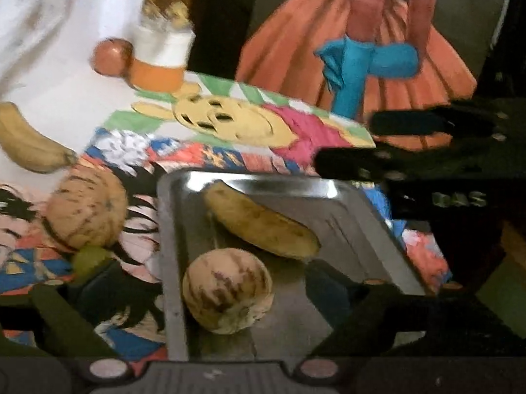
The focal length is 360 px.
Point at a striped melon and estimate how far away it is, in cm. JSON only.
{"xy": [228, 292], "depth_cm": 17.6}
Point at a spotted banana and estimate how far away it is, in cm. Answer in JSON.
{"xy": [259, 224], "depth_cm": 25.5}
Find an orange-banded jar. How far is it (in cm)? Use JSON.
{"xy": [162, 59], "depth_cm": 47.1}
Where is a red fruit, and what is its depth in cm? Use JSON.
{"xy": [112, 58], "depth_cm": 50.6}
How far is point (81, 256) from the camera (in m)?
0.201
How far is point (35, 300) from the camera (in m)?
0.085
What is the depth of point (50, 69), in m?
0.436
